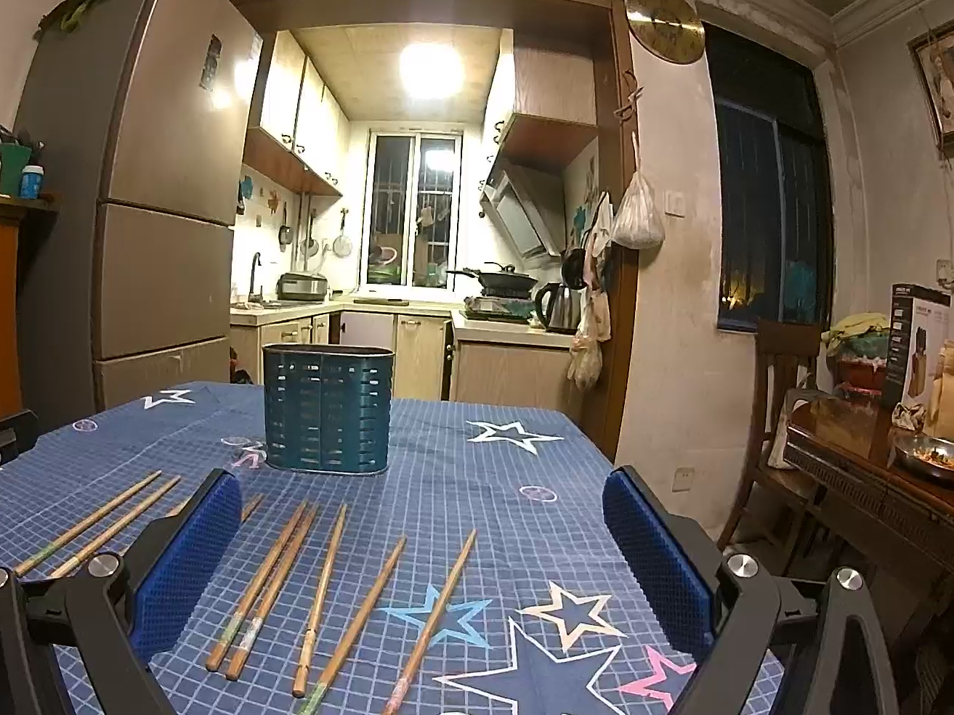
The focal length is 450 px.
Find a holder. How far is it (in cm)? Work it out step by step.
Pixel: (327, 409)
Endpoints: (263, 404), (390, 412)
Span in pixels = √((390 - 263)² + (412 - 404)²) = 127 px
Actual span ≈ 14.7 cm
Distance from the camera = focal length × actual span / span in pixels = 450 × 14.7 / 127 = 52.1 cm
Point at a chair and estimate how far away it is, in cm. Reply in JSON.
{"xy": [777, 398], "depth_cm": 128.4}
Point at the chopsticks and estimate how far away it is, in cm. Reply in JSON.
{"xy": [320, 601], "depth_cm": 26.0}
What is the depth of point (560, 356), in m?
1.66
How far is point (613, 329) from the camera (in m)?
1.42
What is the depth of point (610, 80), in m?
1.36
